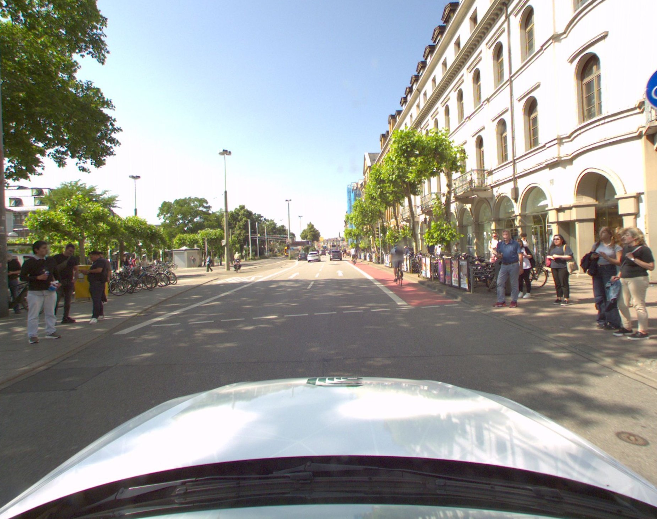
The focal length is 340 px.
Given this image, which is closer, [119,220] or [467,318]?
[467,318]

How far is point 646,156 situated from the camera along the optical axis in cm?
975

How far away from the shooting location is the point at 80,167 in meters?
15.7

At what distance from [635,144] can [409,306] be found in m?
8.74

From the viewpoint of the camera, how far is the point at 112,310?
9688 mm

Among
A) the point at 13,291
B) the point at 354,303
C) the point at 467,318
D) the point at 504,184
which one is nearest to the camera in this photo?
the point at 467,318

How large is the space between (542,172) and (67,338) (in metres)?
16.5

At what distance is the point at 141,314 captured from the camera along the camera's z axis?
29.5 feet

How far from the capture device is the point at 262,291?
13263 mm

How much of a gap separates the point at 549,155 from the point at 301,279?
12.3 m

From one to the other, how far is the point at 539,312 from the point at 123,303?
11.9 metres

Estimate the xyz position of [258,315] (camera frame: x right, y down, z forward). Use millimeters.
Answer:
(-1612, 1275, 7945)

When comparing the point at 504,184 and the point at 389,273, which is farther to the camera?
the point at 389,273

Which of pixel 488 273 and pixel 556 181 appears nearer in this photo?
pixel 488 273

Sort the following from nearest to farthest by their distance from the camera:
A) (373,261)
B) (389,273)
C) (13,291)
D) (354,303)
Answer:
(354,303)
(13,291)
(389,273)
(373,261)

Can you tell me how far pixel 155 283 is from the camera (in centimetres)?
1772

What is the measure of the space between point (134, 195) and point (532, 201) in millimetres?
44046

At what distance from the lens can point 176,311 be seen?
9173 mm

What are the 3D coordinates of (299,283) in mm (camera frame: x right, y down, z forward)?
(-1351, 1076, 16100)

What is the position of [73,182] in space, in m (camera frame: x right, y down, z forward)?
(-42.44, -12.75, 56.90)

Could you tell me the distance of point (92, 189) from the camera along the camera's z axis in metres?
57.7

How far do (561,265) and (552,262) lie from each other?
0.22 meters

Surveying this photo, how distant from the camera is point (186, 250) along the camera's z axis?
50096 mm
